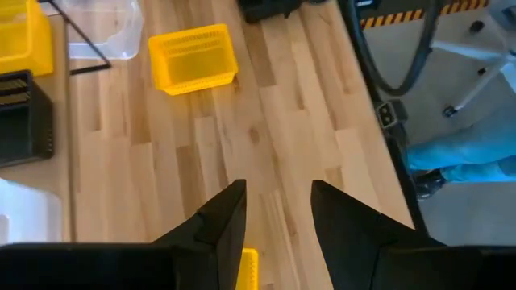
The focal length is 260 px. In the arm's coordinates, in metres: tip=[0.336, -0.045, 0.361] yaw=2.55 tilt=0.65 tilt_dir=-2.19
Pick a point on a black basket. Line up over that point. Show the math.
Black basket: at (35, 107)
Spot straight below the gripper: (263, 219)
Offset right in the picture ≈ -0.282 m
Offset up in the picture ≈ 0.126 m
Picture right, in the arm's axes = (cos(yaw), sin(yaw)) = (cos(2.55), sin(2.55)) = (-0.830, 0.558)
Picture up, in the arm's axes = (-sin(yaw), cos(yaw)) = (-0.558, -0.830)
Move = offset right × picture right + offset up × picture up = -0.282 × (-0.830, 0.558) + 0.126 × (-0.558, -0.830) = (0.164, -0.262) m
Goal = tip + move = (0.336, -0.045) + (0.164, -0.262) = (0.500, -0.307) m
Distance to move = √(0.164² + (-0.262)²) = 0.309 m
Lined up to begin with (within 0.02 m)? 0.309 ≥ 0.02, so no
